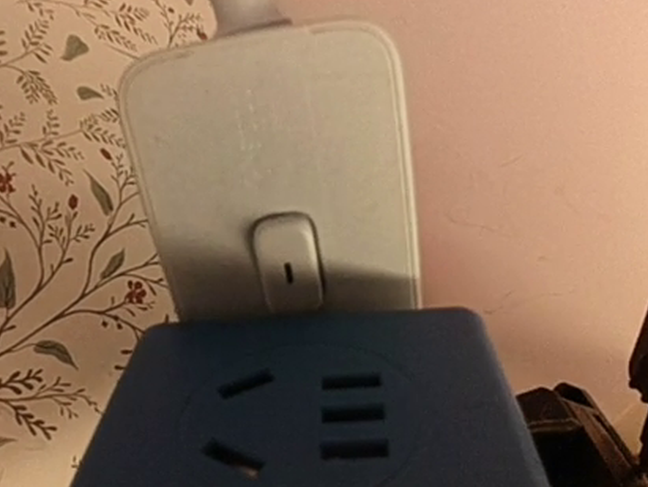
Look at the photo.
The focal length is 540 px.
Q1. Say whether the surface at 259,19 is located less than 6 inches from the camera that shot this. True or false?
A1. true

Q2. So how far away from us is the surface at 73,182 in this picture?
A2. 306 millimeters

